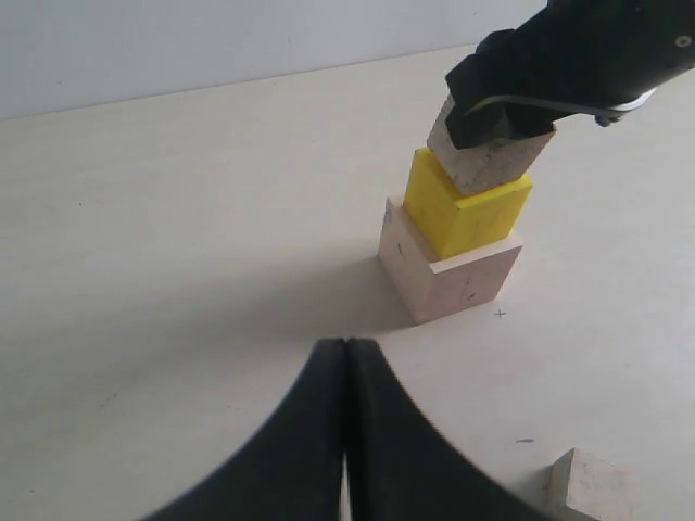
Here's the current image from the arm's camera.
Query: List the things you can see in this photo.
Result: There is a stack of two pale blocks with a yellow one between them, another pale block, a black gripper-like object at the upper right, and a dark pointed shape at the bottom.
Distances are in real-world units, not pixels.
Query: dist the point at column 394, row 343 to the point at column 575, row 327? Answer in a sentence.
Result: The Euclidean distance from the point at column 394, row 343 to the point at column 575, row 327 measures 15.6 cm.
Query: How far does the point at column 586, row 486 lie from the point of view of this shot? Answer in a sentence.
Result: Seen from the camera, the point at column 586, row 486 lies at a depth of 33.9 cm.
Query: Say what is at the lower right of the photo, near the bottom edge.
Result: It is a pale block, partly cut off by the edge of the photo.
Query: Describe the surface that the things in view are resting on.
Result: A plain, pale, flat surface.
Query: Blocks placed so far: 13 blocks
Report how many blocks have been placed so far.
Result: 13 blocks
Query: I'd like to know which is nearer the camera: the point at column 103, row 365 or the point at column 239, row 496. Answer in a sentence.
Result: Depth-wise, of the point at column 103, row 365 and the point at column 239, row 496, the nearer is the point at column 239, row 496.
